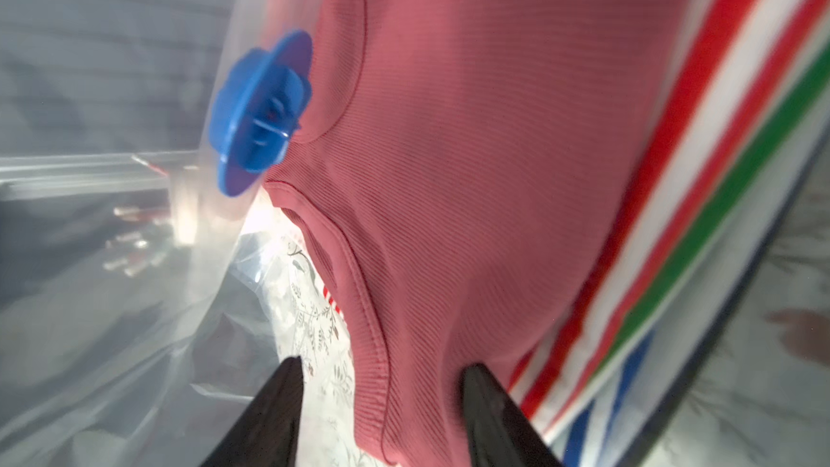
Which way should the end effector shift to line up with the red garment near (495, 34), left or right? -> Right.
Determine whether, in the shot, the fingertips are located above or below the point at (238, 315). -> Below.
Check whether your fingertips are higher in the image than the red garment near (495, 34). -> No.
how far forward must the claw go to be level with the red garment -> Approximately 4.3 centimetres.
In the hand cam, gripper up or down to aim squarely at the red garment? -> Up.
